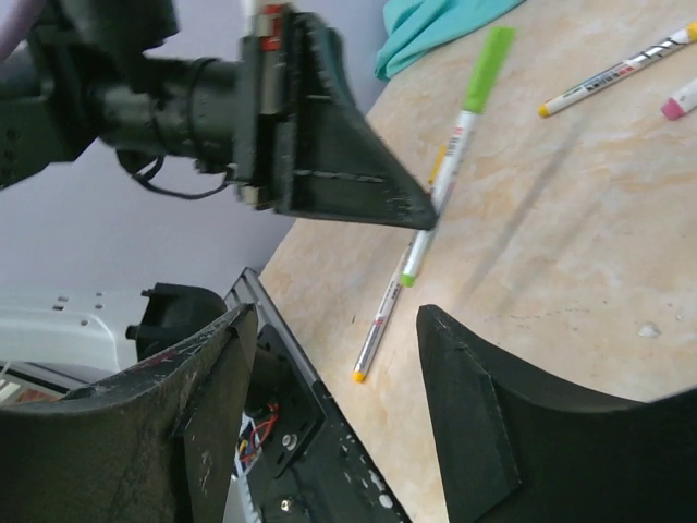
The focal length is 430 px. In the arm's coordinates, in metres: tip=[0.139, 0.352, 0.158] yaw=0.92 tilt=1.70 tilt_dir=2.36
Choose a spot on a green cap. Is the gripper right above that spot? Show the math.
Green cap: pixel (499, 38)
Spot straight below the gripper: (551, 459)
Offset right in the picture ≈ 0.100 m, ignoring height (the point only appears left of the landing spot because of the viewpoint)
Offset up in the picture ≈ 0.119 m
Picture right, in the arm's axes = (cos(yaw), sin(yaw)) = (cos(0.92), sin(0.92)) = (0.606, 0.796)
Picture up, in the arm's axes = (-sin(yaw), cos(yaw)) = (-0.796, 0.606)
Move = offset right × picture right + offset up × picture up = 0.100 × (0.606, 0.796) + 0.119 × (-0.796, 0.606) = (-0.034, 0.152) m
New position = tip + move = (0.139, 0.352) + (-0.034, 0.152) = (0.105, 0.504) m
Distance to move = √((-0.034)² + 0.152²) = 0.156 m
Lined up (within 0.02 m)? 0.156 ≥ 0.02, so no
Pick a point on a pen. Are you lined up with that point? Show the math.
Pen: pixel (586, 89)
Spot straight below the gripper: (551, 459)
Offset right in the picture ≈ 0.133 m
Offset up in the picture ≈ 0.220 m
Picture right, in the arm's axes = (cos(yaw), sin(yaw)) = (cos(0.92), sin(0.92)) = (0.606, 0.796)
Picture up, in the arm's axes = (-sin(yaw), cos(yaw)) = (-0.796, 0.606)
Move = offset right × picture right + offset up × picture up = 0.133 × (0.606, 0.796) + 0.220 × (-0.796, 0.606) = (-0.095, 0.239) m
New position = tip + move = (0.139, 0.352) + (-0.095, 0.239) = (0.044, 0.591) m
Distance to move = √((-0.095)² + 0.239²) = 0.257 m
Lined up (within 0.02 m)? 0.257 ≥ 0.02, so no
